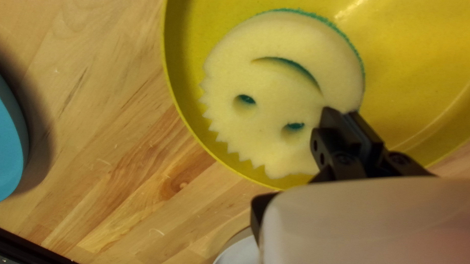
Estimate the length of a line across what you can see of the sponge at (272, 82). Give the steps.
Physical span ≈ 7.0 cm
Edge pixels: (215, 46), (320, 113)
Span in the image = √((320 − 215)² + (113 − 46)²) = 125 px
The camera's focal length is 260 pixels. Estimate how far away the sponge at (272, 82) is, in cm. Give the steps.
Distance from the camera = focal length × physical span / span in the image = 260 × 7.0 / 125 = 14.6 cm
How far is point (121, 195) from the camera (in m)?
0.294
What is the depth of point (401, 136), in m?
0.230
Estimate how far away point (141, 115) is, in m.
0.234
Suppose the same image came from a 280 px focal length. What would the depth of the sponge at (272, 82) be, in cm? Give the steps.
Distance from the camera = focal length × physical span / span in the image = 280 × 7.0 / 125 = 15.7 cm
